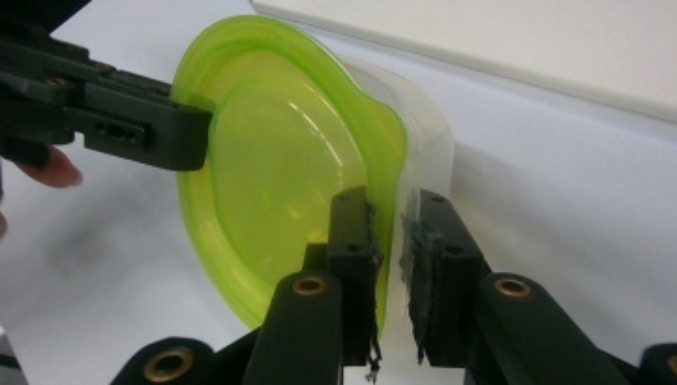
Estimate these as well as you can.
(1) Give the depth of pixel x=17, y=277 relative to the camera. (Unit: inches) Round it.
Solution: approx. 10 in
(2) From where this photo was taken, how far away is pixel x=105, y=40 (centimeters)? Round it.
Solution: approx. 38 cm
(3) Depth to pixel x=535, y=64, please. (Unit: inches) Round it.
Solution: approx. 7 in
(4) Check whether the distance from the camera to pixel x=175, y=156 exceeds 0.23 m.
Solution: no
